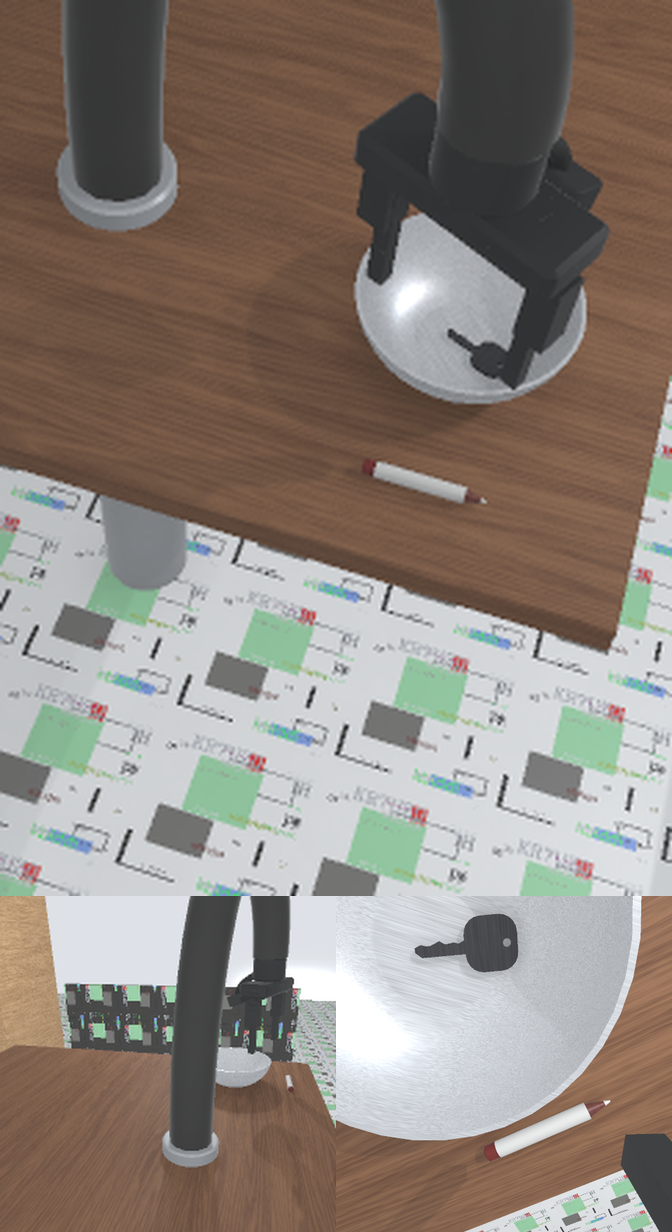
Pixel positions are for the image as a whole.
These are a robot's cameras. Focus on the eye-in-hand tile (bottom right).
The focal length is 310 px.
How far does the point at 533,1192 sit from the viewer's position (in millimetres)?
228

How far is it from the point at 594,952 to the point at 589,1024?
3.0 cm

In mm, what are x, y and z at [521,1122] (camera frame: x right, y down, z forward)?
(12, 39, 205)

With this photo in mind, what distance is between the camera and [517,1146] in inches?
7.83

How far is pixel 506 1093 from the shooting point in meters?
0.151

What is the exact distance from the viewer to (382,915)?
15.3cm

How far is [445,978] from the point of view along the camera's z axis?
0.165 meters

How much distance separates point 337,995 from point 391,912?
49 millimetres

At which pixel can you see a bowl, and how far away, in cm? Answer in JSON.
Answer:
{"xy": [414, 1016], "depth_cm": 17.1}

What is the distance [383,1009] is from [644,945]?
14.4 cm

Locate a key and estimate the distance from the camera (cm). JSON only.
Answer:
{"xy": [481, 944], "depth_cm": 15.4}

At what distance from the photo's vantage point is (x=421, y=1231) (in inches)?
9.42

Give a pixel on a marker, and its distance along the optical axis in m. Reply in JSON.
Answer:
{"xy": [542, 1130], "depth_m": 0.196}

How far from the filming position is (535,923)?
15.1cm

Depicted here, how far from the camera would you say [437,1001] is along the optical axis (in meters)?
0.169

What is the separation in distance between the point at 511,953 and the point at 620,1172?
1.027 m

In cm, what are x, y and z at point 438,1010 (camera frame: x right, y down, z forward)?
(-3.6, -2.9, 17.1)
